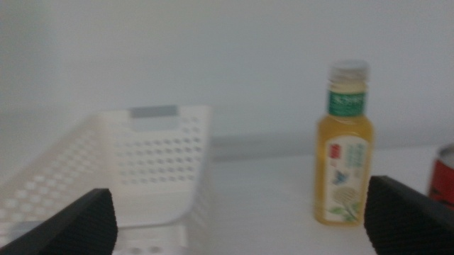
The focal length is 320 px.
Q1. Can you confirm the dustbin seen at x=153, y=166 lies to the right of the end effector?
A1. Nope

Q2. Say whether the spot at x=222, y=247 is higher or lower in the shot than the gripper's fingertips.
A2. In the shot, the spot at x=222, y=247 appears lower than the gripper's fingertips.

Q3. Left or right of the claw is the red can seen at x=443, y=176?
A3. For the red can seen at x=443, y=176, it's right.

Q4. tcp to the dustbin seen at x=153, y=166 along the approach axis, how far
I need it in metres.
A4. Estimated 0.343 m.

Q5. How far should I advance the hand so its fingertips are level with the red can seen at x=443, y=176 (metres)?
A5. 0.120 m ahead.

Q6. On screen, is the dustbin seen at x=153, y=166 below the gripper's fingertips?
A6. Nope.

